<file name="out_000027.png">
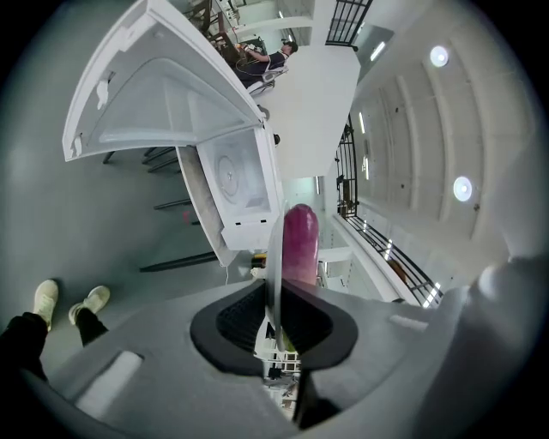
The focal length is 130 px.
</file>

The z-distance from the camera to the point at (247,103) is 19.4 cm.
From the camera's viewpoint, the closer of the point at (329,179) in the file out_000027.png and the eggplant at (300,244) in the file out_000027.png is the eggplant at (300,244) in the file out_000027.png.
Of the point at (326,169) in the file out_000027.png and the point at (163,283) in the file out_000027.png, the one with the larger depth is the point at (326,169) in the file out_000027.png.
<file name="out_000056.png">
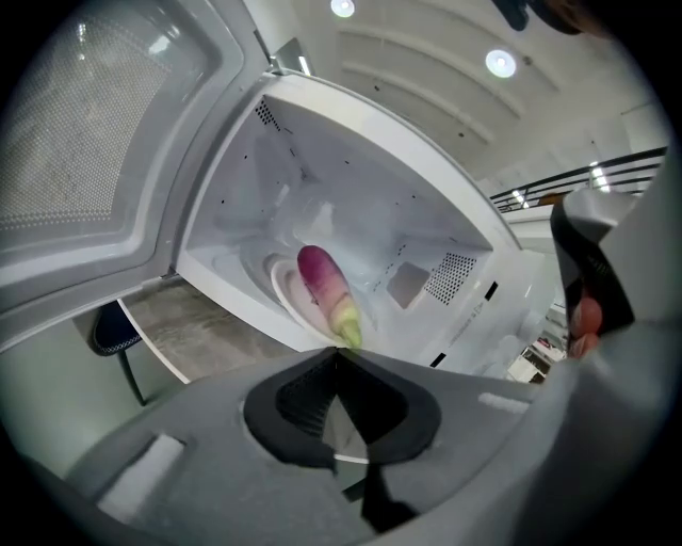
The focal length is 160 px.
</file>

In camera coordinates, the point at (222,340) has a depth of 12.4 cm.
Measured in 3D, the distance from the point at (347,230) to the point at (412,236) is 15.2 cm.
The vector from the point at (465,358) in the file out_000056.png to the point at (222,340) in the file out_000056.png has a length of 26.0 cm.
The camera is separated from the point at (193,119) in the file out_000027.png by 19.3 cm.
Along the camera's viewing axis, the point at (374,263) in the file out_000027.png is 218.5 cm out.
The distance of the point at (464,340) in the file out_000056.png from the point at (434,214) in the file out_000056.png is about 16.2 cm.
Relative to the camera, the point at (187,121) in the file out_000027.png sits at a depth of 19.0 cm.
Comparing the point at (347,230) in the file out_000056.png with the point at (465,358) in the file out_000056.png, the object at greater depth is the point at (347,230) in the file out_000056.png.
